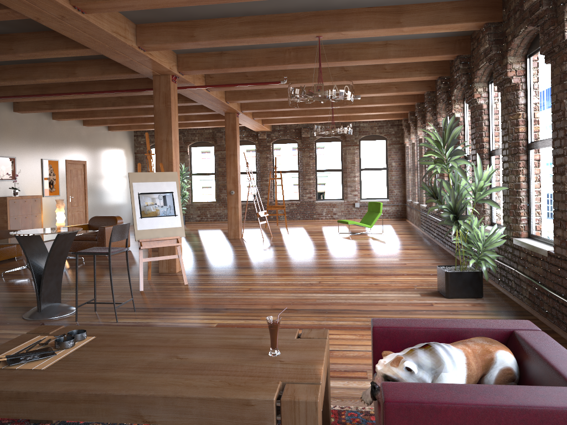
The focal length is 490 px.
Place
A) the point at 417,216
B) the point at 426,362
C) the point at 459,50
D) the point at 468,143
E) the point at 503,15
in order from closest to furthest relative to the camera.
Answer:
the point at 426,362 → the point at 503,15 → the point at 459,50 → the point at 468,143 → the point at 417,216

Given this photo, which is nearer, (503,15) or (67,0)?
(67,0)

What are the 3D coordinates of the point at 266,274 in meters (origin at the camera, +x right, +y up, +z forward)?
(-0.26, -1.27, 7.31)

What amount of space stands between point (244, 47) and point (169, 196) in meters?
2.46

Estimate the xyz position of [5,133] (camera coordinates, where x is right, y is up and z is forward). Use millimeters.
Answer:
(-6164, 1246, 10867)

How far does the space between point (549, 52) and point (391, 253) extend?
5.32 metres

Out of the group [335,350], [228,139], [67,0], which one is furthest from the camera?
[228,139]

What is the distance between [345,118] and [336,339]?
1086 cm

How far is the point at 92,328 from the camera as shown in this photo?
114 inches

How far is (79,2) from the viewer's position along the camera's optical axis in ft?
15.2

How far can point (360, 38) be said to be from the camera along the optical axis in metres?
6.98

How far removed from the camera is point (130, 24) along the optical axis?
5968mm

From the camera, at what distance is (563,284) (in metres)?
4.18

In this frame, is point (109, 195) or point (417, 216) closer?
point (417, 216)

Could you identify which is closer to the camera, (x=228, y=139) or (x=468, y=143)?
(x=468, y=143)

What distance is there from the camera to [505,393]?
1.79 meters

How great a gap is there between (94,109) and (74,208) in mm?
3709

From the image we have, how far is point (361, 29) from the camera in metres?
5.73

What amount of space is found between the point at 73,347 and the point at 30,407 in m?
0.53

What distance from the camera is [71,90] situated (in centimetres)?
936

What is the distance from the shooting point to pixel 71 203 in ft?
44.0

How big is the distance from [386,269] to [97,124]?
9.94 metres

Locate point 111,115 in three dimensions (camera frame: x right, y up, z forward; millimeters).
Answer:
(-4349, 1865, 12368)
